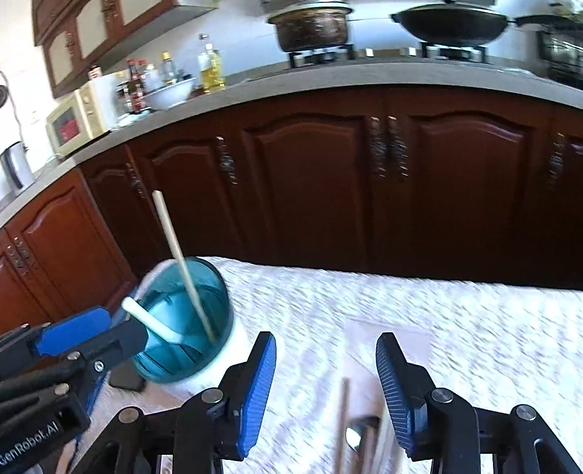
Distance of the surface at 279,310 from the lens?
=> The camera is 13.7 inches from the surface at 279,310.
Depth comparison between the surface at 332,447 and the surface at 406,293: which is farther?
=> The more distant is the surface at 406,293.
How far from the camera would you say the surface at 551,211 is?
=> Its depth is about 19.9 inches.
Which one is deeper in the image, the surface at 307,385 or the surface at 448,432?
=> The surface at 307,385, I'd say.
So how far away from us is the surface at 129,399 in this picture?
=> The camera is 11.9 inches from the surface at 129,399.
